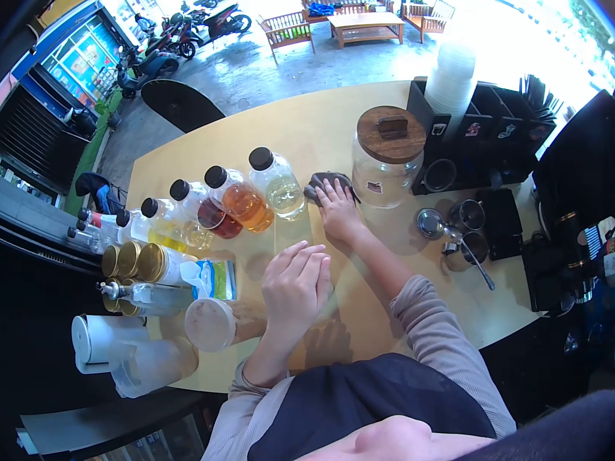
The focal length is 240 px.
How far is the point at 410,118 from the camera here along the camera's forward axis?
1.231 ft

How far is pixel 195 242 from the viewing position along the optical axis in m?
0.586

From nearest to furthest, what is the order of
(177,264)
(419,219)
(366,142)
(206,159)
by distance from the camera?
(366,142) < (177,264) < (419,219) < (206,159)

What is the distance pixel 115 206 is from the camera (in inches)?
70.94

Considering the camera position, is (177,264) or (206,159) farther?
(206,159)

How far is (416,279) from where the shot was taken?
1.298 feet

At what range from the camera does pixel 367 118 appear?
38.6 cm

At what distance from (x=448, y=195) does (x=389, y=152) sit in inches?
11.60

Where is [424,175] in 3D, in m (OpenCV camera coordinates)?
(0.260, -0.123, 0.470)

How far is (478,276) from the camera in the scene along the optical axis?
0.443 m

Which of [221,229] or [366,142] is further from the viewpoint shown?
[221,229]

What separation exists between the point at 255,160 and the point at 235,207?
0.621 ft

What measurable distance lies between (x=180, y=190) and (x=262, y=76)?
123.50 inches

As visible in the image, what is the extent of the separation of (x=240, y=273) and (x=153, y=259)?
0.219 meters

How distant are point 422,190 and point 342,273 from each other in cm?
27.5

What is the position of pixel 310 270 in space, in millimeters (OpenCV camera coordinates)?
(4, 49, 285)

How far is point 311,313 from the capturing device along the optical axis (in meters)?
0.290

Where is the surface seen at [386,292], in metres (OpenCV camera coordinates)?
(0.155, 0.121, 0.434)

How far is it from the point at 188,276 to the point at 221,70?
402.1 cm

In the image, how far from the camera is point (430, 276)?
491 mm

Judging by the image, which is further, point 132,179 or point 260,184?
point 132,179

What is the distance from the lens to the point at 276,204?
1.799ft

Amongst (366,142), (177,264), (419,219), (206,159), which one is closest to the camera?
(366,142)
